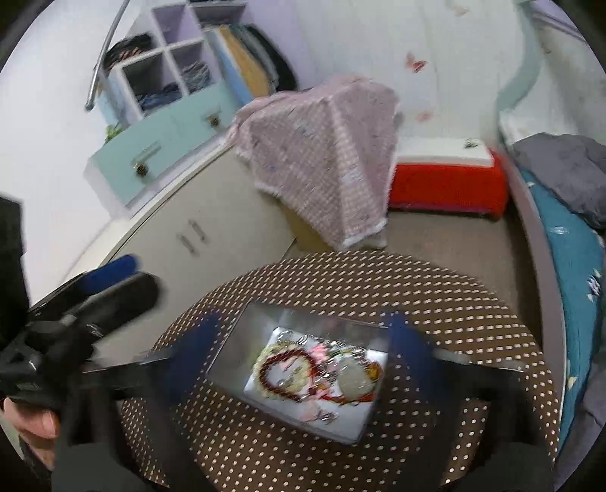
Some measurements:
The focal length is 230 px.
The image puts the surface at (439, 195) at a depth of 1111 mm.
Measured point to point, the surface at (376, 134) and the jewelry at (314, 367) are 1096 mm apart.
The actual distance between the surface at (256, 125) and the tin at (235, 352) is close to 927 mm.
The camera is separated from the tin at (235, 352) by 209 mm.
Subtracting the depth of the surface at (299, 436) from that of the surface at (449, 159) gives 818 mm.
